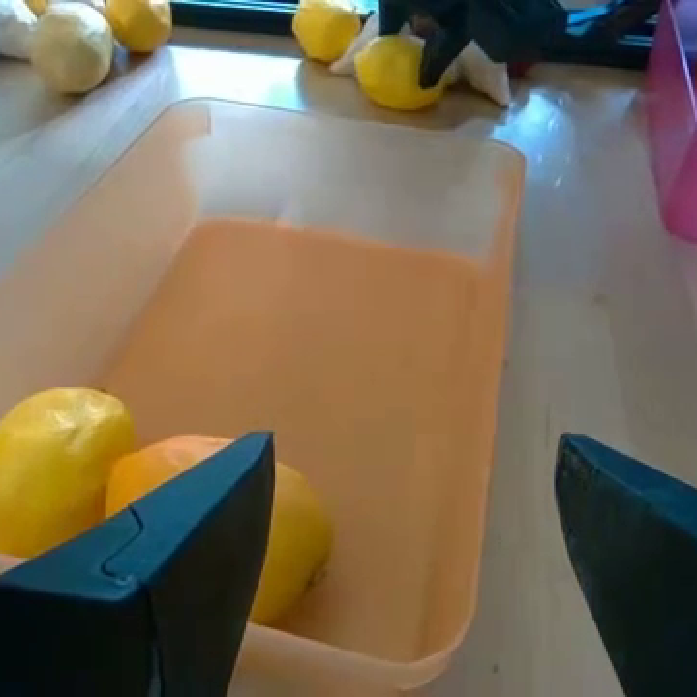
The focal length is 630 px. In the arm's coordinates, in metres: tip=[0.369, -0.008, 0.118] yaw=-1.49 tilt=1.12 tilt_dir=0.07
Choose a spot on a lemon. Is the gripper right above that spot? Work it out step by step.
Lemon: pixel (47, 454)
Going straight down, the gripper lands at: (379, 691)
Error right in the picture ≈ -0.107 m
Error up in the picture ≈ 0.053 m
Picture right, in the arm's axes = (cos(yaw), sin(yaw)) = (cos(-1.49), sin(-1.49)) = (0.081, -0.997)
Picture up, in the arm's axes = (-sin(yaw), cos(yaw)) = (0.997, 0.081)
Move = error right · picture right + error up · picture up = -0.107 · (0.081, -0.997) + 0.053 · (0.997, 0.081) = (0.044, 0.111) m
New position = tip + move = (0.369, -0.008) + (0.044, 0.111) = (0.413, 0.103) m
Length of the move = √(0.044² + 0.111²) = 0.119 m
Lined up (within 0.02 m)? 0.119 ≥ 0.02, so no
